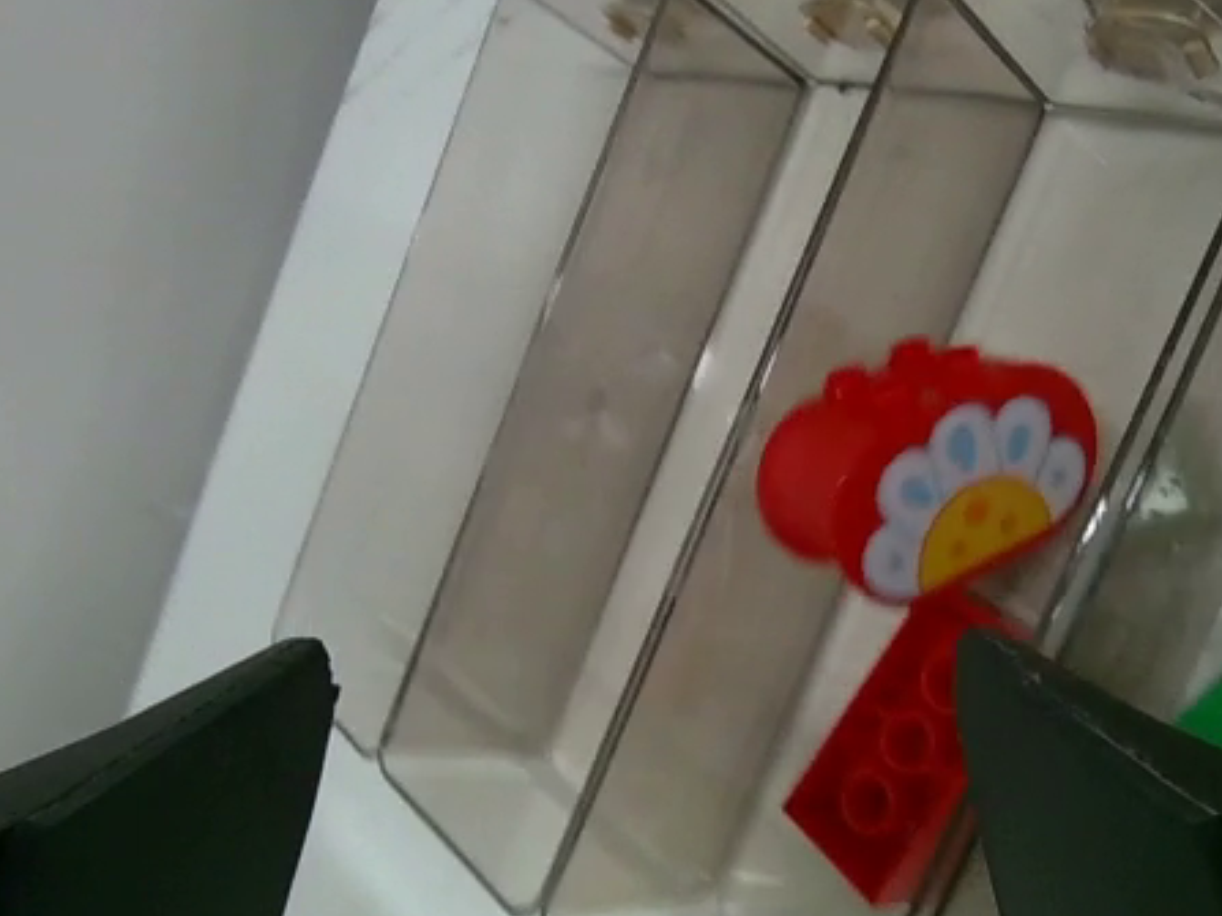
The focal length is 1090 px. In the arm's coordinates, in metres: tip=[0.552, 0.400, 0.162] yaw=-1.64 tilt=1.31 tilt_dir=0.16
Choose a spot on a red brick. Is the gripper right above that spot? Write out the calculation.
Red brick: at (895, 772)
Where the gripper would land: (1020, 748)
Offset right in the picture ~ -0.019 m
Offset up in the picture ~ -0.005 m
Picture right, in the arm's axes = (cos(yaw), sin(yaw)) = (cos(-1.64), sin(-1.64)) = (-0.069, -0.998)
Picture up, in the arm's axes = (-sin(yaw), cos(yaw)) = (0.998, -0.069)
Move = offset right * picture right + offset up * picture up = -0.019 * (-0.069, -0.998) + (-0.005) * (0.998, -0.069) = (-0.004, 0.019) m
New position = tip + move = (0.552, 0.400) + (-0.004, 0.019) = (0.548, 0.419) m
Length of the move = sqrt((-0.004)**2 + 0.019**2) = 0.019 m
Lined up (within 0.02 m)? 0.019 < 0.02, so yes
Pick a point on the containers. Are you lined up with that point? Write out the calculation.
Containers: at (621, 400)
Where the gripper would land: (1020, 748)
Offset right in the picture ~ -0.096 m
Offset up in the picture ~ 0.106 m
Picture right, in the arm's axes = (cos(yaw), sin(yaw)) = (cos(-1.64), sin(-1.64)) = (-0.069, -0.998)
Picture up, in the arm's axes = (-sin(yaw), cos(yaw)) = (0.998, -0.069)
Move = offset right * picture right + offset up * picture up = -0.096 * (-0.069, -0.998) + 0.106 * (0.998, -0.069) = (0.112, 0.088) m
New position = tip + move = (0.552, 0.400) + (0.112, 0.088) = (0.664, 0.488) m
Length of the move = sqrt(0.112**2 + 0.088**2) = 0.142 m
Lined up (within 0.02 m)? 0.142 >= 0.02, so no
